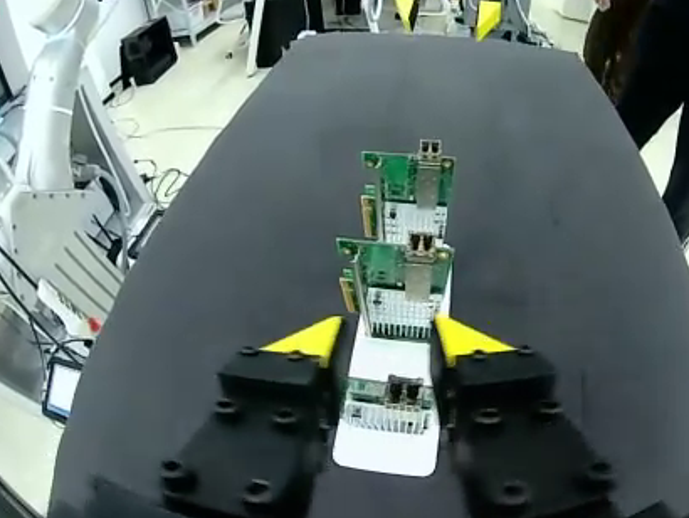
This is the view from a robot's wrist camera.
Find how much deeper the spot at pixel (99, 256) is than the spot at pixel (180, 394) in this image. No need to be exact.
Looks like 34 centimeters.
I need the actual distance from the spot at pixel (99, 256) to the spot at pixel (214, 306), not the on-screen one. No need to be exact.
Around 49 centimeters.
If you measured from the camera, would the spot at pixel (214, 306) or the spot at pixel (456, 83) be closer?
Pretty sure it's the spot at pixel (214, 306).
